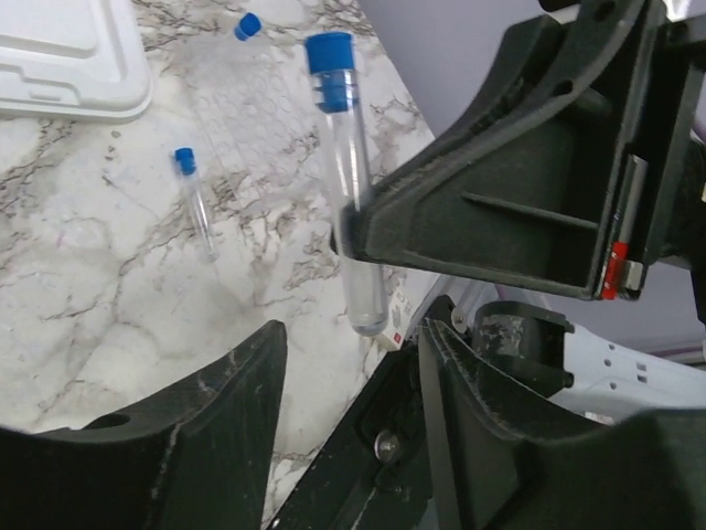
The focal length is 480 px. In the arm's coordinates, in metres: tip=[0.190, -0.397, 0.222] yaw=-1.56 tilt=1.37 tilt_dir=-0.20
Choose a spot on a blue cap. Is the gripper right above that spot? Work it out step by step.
Blue cap: at (183, 155)
Where the gripper would land: (355, 331)
Offset right in the picture ≈ 0.004 m
Offset up in the picture ≈ 0.172 m
Picture right, in the arm's axes = (cos(yaw), sin(yaw)) = (cos(-1.56), sin(-1.56)) = (0.011, -1.000)
Picture up, in the arm's axes = (-sin(yaw), cos(yaw)) = (1.000, 0.011)
Move = offset right · picture right + offset up · picture up = 0.004 · (0.011, -1.000) + 0.172 · (1.000, 0.011) = (0.172, -0.002) m
Target = tip + move = (0.190, -0.397) + (0.172, -0.002) = (0.362, -0.399) m
Distance to move = √(0.172² + (-0.002)²) = 0.172 m
Lined up (within 0.02 m)? 0.172 ≥ 0.02, so no
